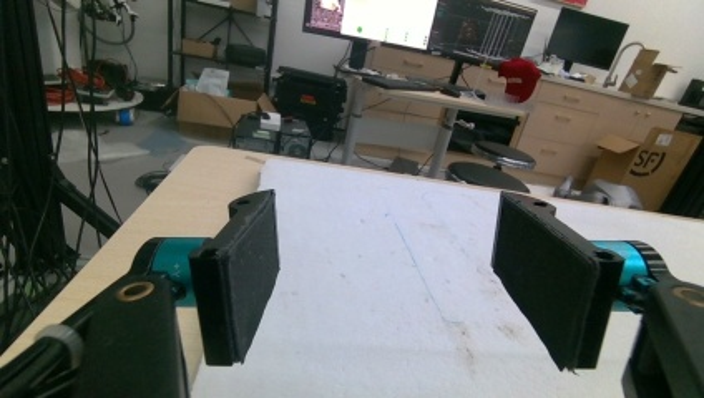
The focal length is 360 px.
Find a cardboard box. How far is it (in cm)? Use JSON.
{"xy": [646, 73], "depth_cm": 294.3}
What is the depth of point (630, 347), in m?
0.242
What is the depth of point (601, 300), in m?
0.068
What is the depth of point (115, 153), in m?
2.008
